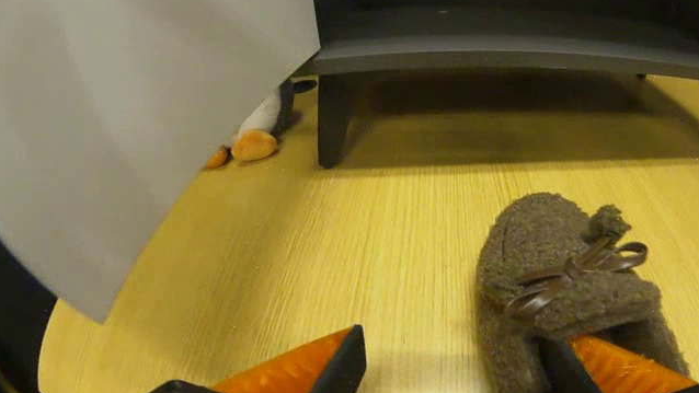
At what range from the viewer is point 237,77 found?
15.1 cm

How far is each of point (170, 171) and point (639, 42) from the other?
360 mm

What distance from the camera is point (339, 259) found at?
0.769 feet

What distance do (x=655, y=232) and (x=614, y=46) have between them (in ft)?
0.573

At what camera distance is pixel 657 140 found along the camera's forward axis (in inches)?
10.24

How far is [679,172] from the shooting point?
0.221 m

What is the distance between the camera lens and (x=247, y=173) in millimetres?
342

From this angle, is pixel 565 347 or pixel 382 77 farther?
pixel 382 77

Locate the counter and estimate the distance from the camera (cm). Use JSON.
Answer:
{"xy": [300, 244], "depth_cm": 25.3}

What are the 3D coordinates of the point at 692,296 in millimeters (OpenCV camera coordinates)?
(210, 80, 134)

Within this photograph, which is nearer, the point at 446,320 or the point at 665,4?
the point at 446,320

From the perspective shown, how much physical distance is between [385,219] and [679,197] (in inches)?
10.06

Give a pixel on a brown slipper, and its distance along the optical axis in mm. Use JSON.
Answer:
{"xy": [566, 299], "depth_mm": 116}

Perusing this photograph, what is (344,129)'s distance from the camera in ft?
1.007

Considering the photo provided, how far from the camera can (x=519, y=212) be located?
0.183 m

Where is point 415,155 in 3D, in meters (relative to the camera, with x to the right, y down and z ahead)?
(0.059, -0.042, 0.310)

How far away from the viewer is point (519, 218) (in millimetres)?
179

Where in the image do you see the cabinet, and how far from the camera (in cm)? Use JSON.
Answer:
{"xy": [519, 46], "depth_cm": 20.1}

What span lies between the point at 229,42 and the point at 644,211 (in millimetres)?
303

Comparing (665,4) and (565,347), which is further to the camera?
(665,4)
